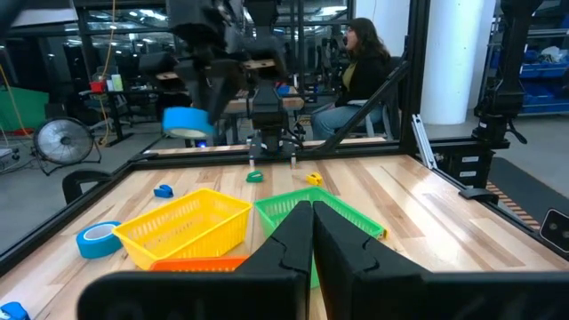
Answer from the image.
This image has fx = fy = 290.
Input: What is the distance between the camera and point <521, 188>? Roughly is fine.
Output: 7 ft.
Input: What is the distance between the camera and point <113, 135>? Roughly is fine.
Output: 12 ft.
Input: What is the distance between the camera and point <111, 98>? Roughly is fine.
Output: 11 ft.
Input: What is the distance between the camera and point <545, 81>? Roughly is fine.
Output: 12 ft.
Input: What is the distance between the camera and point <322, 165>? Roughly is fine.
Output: 2 ft.
